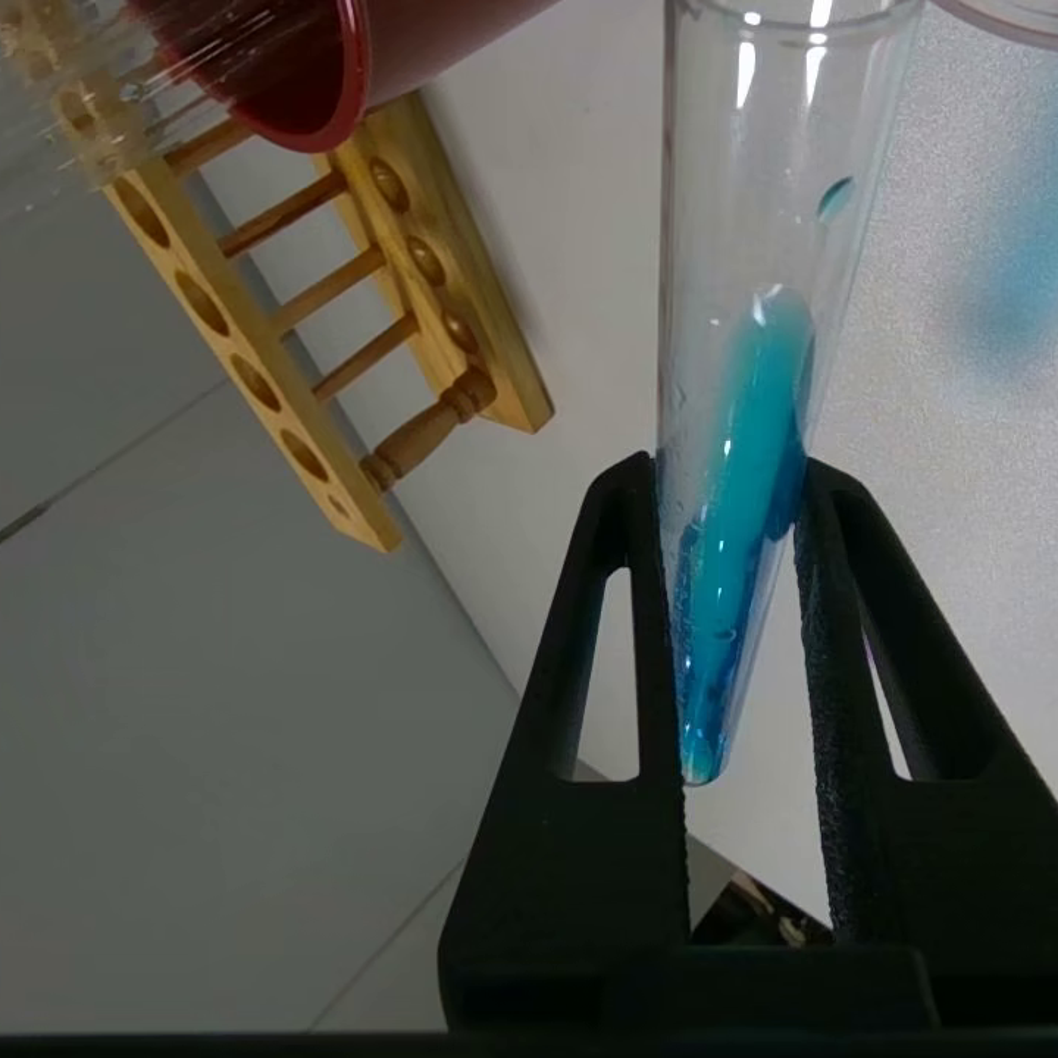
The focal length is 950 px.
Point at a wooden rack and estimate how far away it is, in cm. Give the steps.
Pixel: (382, 178)
Edges: (203, 336), (449, 167)
Apparent span = √((449 - 203)² + (336 - 167)²) = 298 px
Actual span ≈ 9.3 cm
Distance = focal length × actual span / apparent span = 950 × 9.3 / 298 = 29.6 cm
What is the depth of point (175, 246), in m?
0.258
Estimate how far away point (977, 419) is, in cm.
22.7
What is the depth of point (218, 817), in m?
0.576
